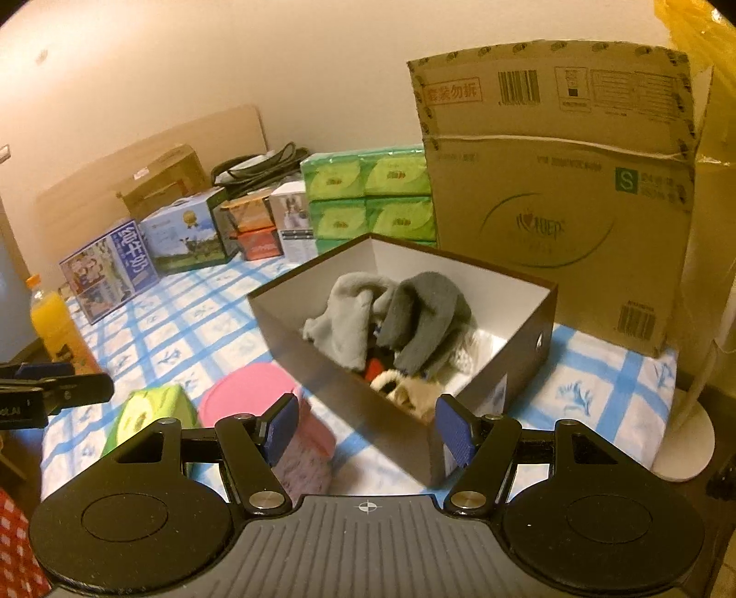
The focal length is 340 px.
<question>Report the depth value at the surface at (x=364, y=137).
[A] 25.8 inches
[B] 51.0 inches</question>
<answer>[B]</answer>
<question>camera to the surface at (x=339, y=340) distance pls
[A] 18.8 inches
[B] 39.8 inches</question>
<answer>[A]</answer>
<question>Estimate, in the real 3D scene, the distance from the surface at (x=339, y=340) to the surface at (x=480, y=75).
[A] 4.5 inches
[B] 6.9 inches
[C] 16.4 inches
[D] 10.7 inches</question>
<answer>[C]</answer>
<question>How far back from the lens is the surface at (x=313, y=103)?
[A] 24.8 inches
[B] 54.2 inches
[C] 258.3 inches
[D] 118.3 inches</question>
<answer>[B]</answer>
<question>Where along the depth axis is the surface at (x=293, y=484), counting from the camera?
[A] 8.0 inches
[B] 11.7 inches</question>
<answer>[B]</answer>
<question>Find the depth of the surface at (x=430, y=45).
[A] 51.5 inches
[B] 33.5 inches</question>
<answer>[B]</answer>
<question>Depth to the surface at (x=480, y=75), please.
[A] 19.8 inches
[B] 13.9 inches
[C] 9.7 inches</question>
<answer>[B]</answer>
